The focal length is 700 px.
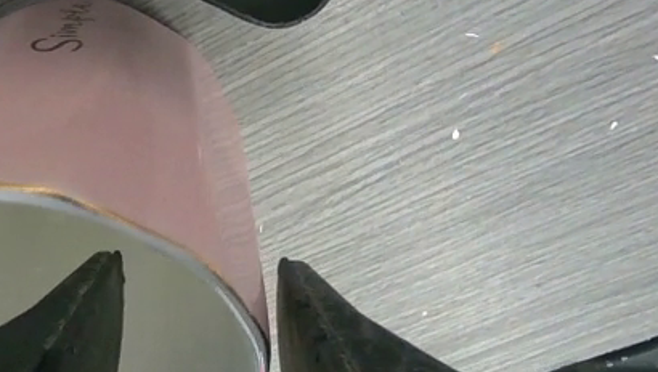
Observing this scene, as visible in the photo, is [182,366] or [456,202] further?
[456,202]

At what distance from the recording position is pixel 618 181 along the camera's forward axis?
0.25 metres

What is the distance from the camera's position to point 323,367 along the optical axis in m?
0.09

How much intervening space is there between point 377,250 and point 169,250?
160mm

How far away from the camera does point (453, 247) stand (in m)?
0.26

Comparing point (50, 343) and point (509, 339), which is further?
point (509, 339)

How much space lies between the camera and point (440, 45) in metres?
0.21

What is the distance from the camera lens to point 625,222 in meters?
0.26

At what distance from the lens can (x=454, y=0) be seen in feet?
0.67

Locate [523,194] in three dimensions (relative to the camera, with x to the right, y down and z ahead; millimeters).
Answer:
(64, 3, 247)

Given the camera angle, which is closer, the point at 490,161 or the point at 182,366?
the point at 182,366

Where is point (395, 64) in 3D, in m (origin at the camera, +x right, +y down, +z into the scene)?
(0.019, -0.036, 0.211)

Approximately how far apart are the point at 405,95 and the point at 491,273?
0.09m

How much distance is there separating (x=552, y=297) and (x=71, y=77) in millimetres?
212

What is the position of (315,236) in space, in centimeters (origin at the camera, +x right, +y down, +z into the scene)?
(-0.6, 1.8, 24.4)

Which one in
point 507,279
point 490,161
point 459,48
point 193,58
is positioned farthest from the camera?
point 507,279

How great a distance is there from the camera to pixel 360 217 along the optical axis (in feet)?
0.79

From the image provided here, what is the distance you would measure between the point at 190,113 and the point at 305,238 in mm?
116

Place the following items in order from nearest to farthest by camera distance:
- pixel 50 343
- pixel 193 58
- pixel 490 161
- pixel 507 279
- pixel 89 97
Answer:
pixel 50 343, pixel 89 97, pixel 193 58, pixel 490 161, pixel 507 279

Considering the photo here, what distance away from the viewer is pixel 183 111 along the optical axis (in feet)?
0.44

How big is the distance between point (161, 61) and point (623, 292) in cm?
20.7

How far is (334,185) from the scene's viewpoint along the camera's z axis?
0.23 meters
